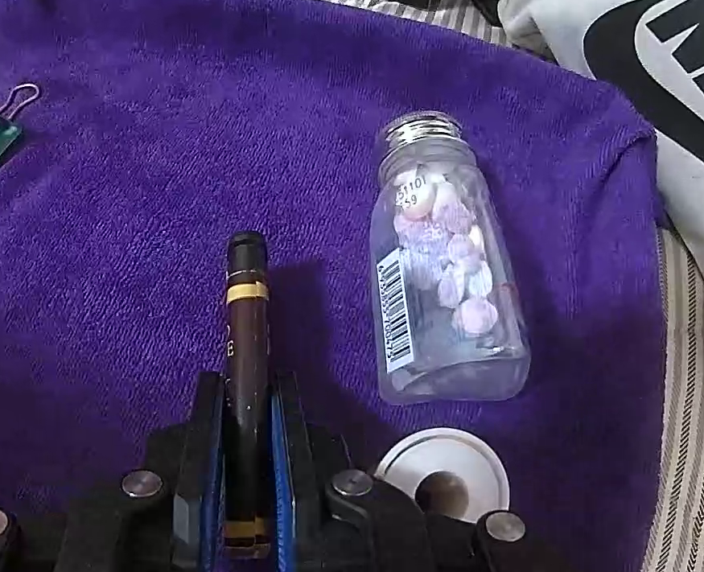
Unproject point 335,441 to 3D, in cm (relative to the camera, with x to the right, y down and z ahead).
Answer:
(-0.2, 3.2, 9.9)

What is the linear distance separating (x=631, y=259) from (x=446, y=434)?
7.9cm

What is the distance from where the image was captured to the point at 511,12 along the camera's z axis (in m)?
0.21

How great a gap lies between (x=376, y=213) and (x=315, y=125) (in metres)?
0.06

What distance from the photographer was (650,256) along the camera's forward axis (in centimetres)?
12.7

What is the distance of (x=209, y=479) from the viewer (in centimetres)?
8.0

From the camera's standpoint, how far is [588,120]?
0.16 meters

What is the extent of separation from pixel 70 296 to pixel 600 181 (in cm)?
17.4

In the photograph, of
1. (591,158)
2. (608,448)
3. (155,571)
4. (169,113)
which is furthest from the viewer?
(169,113)

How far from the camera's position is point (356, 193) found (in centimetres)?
16.2

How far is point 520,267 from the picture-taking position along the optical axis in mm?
155

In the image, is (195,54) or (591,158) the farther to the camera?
(195,54)

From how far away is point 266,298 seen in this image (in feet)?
0.39

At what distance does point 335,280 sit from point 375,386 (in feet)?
0.11

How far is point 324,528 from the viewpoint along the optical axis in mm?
76

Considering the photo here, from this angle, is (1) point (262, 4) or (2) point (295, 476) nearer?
(2) point (295, 476)

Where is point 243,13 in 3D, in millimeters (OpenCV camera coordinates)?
(-38, -105, 167)

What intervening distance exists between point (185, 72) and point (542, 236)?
0.15 metres

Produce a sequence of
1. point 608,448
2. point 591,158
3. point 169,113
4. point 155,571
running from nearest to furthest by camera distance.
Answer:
point 155,571
point 608,448
point 591,158
point 169,113

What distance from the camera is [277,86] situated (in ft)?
0.59

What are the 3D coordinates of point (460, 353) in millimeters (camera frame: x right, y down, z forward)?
(24, 15, 105)

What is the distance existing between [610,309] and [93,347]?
0.15 metres
